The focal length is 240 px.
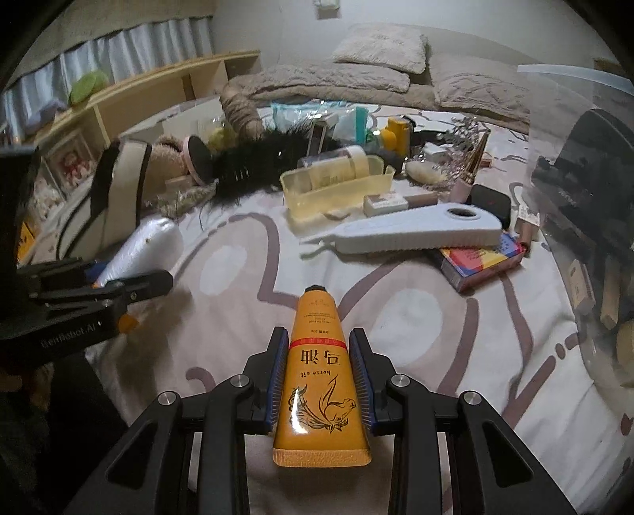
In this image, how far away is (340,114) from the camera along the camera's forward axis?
0.333m

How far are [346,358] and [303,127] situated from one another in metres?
0.344

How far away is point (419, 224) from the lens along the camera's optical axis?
0.188 metres

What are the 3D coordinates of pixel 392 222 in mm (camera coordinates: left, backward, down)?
(-63, -200, -43)

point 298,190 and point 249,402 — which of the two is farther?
point 298,190

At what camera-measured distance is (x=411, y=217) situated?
0.674 feet

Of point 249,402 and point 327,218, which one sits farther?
point 327,218

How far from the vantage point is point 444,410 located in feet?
0.208

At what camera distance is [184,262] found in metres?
0.224

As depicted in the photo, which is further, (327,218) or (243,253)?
(327,218)

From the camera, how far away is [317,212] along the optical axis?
24.6 cm

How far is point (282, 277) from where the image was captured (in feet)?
0.641

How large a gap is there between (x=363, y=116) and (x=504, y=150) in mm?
358

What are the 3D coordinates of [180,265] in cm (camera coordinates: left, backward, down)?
(14.1, -22.1, -0.8)

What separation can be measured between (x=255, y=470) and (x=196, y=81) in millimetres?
1491

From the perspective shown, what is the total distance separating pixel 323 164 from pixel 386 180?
0.242ft

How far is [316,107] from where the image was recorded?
36.5cm

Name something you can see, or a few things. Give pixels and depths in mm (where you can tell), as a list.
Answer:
- clear plastic container [583, 191]
- yellow tray [336, 187]: 231 mm
- orange hand-cream tube [319, 377]: 91 mm
- film roll [139, 249]
- colourful box [479, 257]: 167 mm
